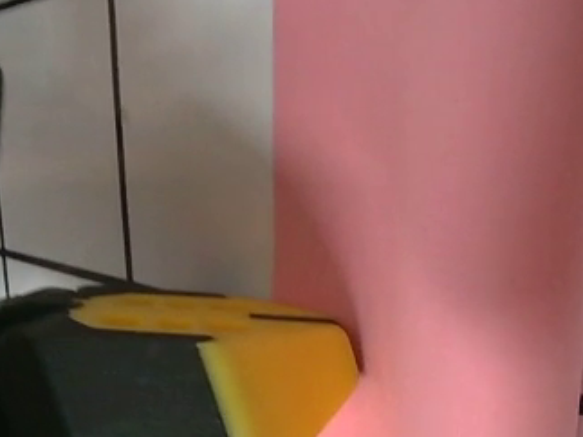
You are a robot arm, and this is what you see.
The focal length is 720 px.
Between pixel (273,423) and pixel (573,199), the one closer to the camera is pixel (573,199).
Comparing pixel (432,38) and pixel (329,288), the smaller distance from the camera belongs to pixel (432,38).
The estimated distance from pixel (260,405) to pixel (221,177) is 7.3 centimetres.
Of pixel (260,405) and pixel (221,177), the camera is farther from pixel (221,177).
